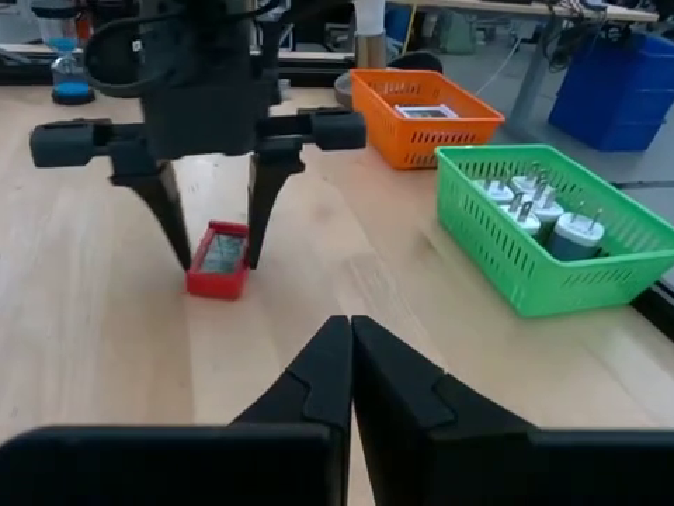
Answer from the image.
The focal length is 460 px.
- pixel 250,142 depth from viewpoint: 0.214 m.
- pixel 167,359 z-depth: 0.241 m.
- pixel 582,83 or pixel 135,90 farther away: Pixel 582,83.
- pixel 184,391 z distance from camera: 0.227 m.
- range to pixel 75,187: 0.361 m.
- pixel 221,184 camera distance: 0.395 m.
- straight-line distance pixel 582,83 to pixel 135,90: 3.412 m.
